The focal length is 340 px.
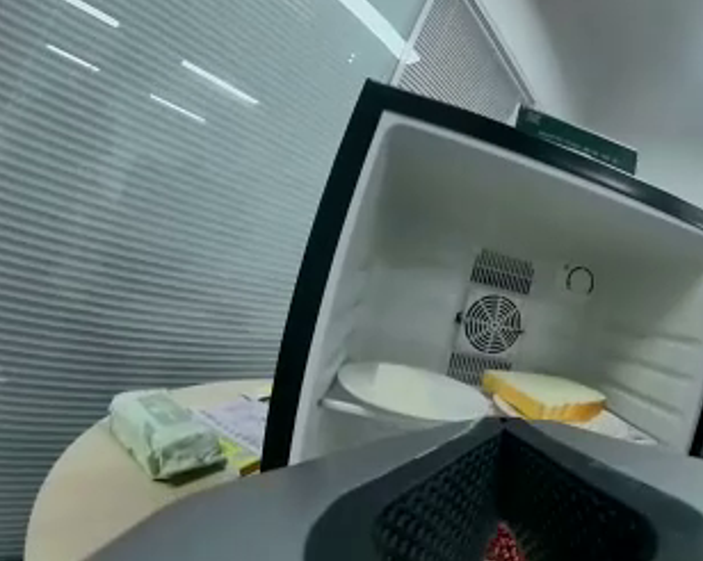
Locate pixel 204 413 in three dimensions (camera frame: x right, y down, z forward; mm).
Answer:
(-274, 236, 645)

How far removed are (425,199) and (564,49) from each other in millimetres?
2608

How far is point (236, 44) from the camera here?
0.830 meters

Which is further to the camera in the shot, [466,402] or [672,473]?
[466,402]

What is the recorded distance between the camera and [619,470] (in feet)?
0.197

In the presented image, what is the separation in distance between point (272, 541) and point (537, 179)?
287 millimetres

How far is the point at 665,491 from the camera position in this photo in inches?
1.85

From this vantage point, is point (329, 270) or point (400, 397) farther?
point (400, 397)

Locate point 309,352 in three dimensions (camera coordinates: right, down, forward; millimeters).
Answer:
(-31, 51, 263)

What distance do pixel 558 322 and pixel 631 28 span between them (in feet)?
8.545

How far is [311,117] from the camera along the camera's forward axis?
101.1 centimetres

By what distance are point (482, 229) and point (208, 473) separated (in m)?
0.516

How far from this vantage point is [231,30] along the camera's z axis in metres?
0.812

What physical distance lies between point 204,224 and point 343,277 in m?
0.756

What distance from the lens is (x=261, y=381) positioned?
85.5 cm

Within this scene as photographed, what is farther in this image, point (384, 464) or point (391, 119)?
point (391, 119)

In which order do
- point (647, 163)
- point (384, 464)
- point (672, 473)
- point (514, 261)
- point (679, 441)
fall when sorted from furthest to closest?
point (647, 163), point (514, 261), point (679, 441), point (384, 464), point (672, 473)

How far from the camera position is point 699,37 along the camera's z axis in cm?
116.3

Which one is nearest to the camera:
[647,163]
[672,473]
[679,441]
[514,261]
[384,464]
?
[672,473]

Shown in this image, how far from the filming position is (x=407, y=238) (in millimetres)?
455

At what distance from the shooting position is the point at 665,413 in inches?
10.18

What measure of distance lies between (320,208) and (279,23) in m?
0.913

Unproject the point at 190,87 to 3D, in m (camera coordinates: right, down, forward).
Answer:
(-0.418, -0.442, 0.805)
